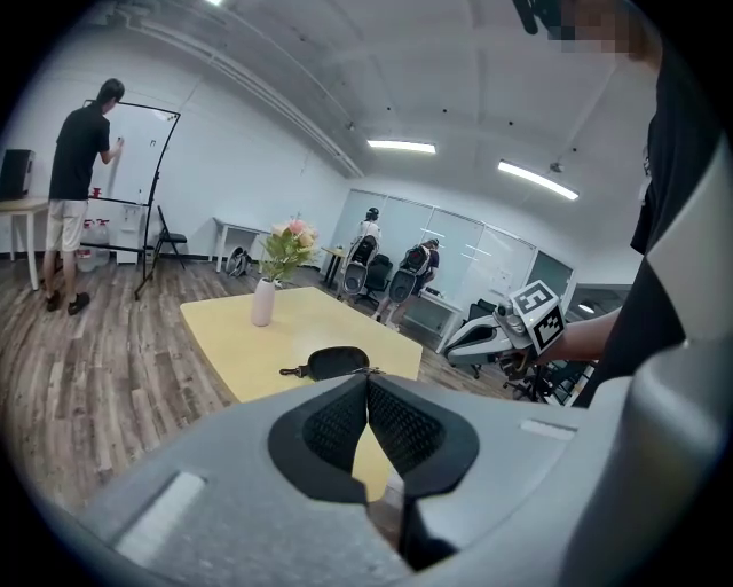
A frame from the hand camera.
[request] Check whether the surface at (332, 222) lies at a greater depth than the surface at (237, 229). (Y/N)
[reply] Y
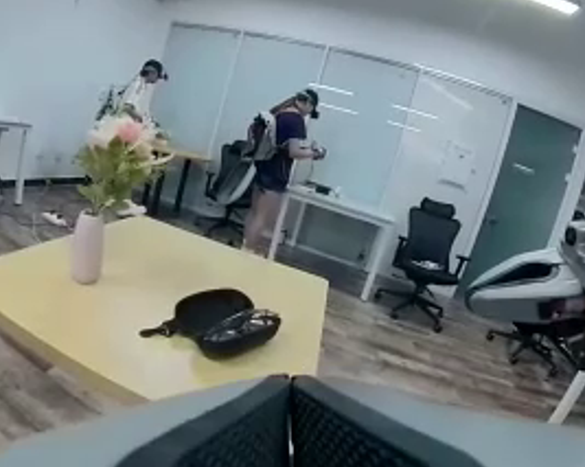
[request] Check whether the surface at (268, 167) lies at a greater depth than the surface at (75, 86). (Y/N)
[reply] N
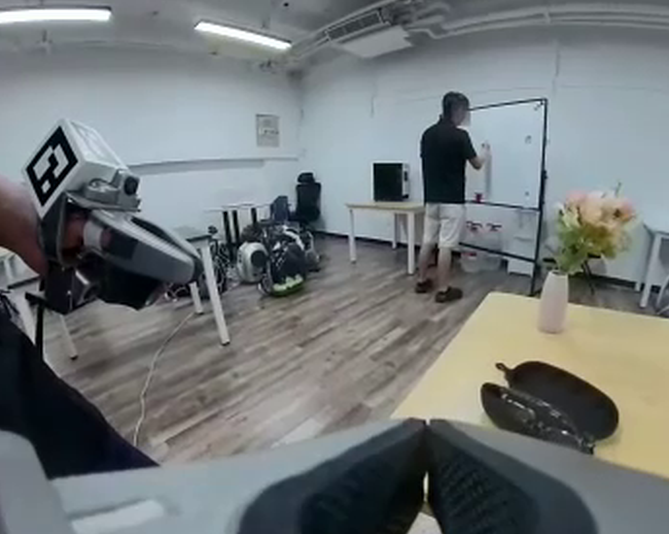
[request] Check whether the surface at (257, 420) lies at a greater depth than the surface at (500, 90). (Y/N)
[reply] N
